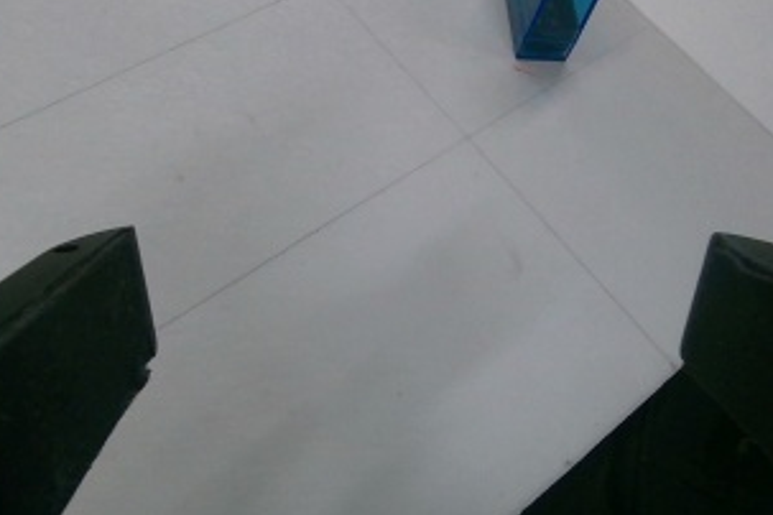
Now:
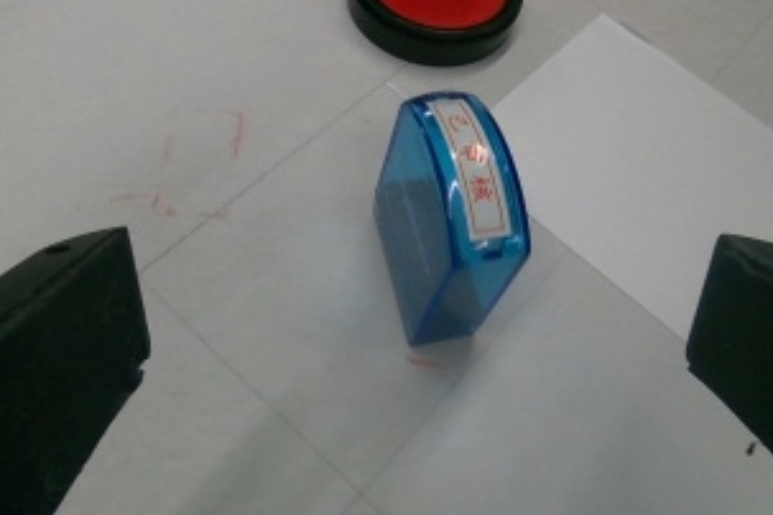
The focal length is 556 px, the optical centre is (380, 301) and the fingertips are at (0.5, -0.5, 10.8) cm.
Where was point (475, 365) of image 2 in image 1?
[564, 80]
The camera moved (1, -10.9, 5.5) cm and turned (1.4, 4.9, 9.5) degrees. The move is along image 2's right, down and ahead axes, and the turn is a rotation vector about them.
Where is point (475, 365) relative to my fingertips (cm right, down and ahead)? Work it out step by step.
In image 1: (564, 80)
Lens distortion: small
With the camera's turn undone = (564, 80) rotated by (-1.4, -4.9, -9.5) degrees = (475, 77)
Disparity in y = 77 − 365 = -288 px
Pixels from centre = 77 − 301 = -224 px
Depth = (focal length × move down − pixels from centre × move ahead) / disparity = (556 × (-10.9) − (-224) × 5.5) / (-288) = (-6060.4 − (-1232)) / (-288) = -4828.4 / (-288) = 16.8 cm
Right of the camera = (x − centre x) × depth / focal length = (475 − 380) × 16.8 / 556 = 2.9 cm
Down from the camera = (y − centre y) × depth / focal length = (365 − 301) × 16.8 / 556 = 1.9 cm
From the fingertips = (right, down, depth) − fingertips = (2.9, 1.9, 16.8) − (0.5, -0.5, 10.8) = (2.4, 2.4, 6.0) cm
Would the fingertips close on that exact spot? no
